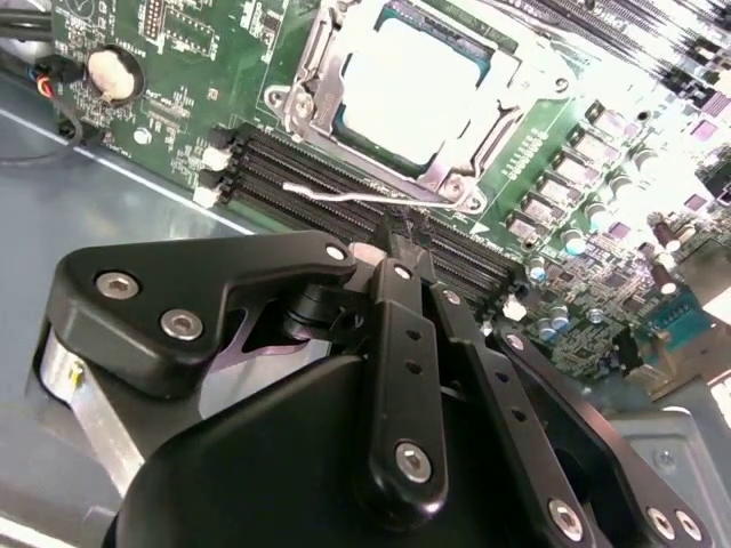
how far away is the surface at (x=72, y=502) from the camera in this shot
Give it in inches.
That's 4.4 in.
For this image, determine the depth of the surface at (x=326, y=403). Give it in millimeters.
Roughly 75 mm from the viewpoint.
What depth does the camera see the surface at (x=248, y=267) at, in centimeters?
Estimated at 9.1 cm.
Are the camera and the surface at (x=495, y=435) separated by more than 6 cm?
yes
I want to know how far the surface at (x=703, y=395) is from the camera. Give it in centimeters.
It's about 18.4 cm away.
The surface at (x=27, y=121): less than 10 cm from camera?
no
